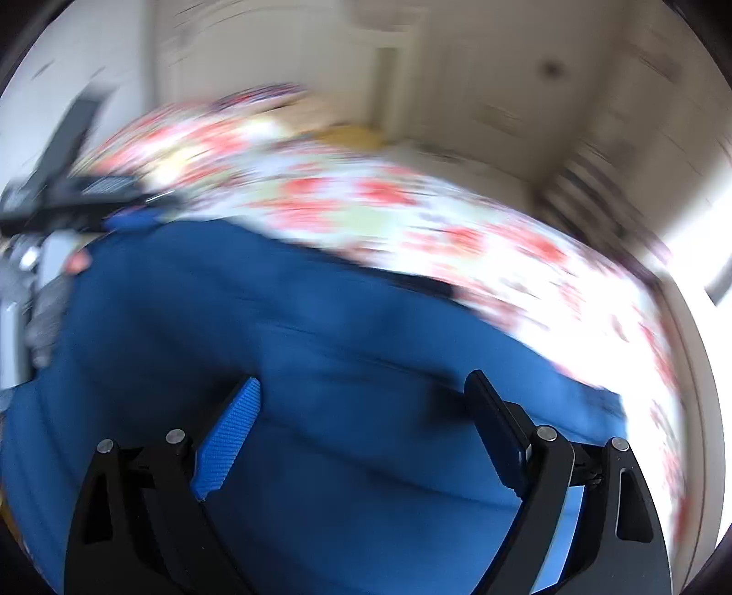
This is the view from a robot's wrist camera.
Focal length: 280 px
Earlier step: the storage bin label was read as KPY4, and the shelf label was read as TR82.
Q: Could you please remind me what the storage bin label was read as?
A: The storage bin label was read as KPY4.
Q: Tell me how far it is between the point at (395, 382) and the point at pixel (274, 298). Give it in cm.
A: 7.6
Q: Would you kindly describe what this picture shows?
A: A gripper's two dark fingers reach toward a large piece of blue fabric in front of a bed with floral bedding, with another gripper-like device at the left.
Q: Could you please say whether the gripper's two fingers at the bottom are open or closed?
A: The two fingers are open, with a wide gap between them.
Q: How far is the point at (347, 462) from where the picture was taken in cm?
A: 10.4
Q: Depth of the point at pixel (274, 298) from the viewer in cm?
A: 14.5
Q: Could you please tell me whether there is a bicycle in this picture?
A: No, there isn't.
